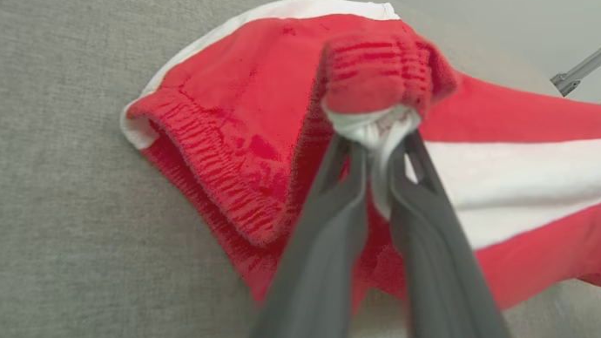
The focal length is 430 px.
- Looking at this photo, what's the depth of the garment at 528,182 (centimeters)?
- 15cm
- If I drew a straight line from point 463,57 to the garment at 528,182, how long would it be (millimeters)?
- 308mm
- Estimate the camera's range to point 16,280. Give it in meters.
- 0.16m
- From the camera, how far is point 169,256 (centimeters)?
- 18cm
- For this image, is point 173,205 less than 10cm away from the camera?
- no
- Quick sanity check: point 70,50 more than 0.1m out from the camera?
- yes
